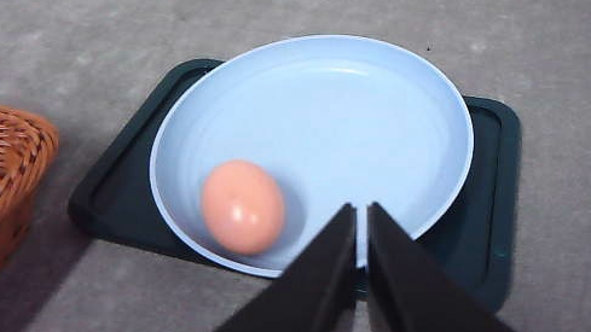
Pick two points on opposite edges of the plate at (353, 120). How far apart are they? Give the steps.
Actual size ≈ 19.5 cm
Edges: (152, 193), (465, 106)
Size in the image = √((465 - 152)² + (193 - 106)²) = 325 px
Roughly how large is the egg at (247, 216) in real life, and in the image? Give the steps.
Actual size ≈ 5.3 cm
Edges: (221, 164), (264, 249)
Size in the image = √((264 - 221)² + (249 - 164)²) = 95 px
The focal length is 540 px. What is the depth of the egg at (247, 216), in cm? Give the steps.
Depth = focal length × actual size / size in the image = 540 × 5.3 / 95 = 30.1 cm
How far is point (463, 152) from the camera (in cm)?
32.7
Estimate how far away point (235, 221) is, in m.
0.29
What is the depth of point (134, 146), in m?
0.38
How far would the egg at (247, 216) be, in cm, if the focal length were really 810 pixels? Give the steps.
Depth = focal length × actual size / size in the image = 810 × 5.3 / 95 = 45.2 cm
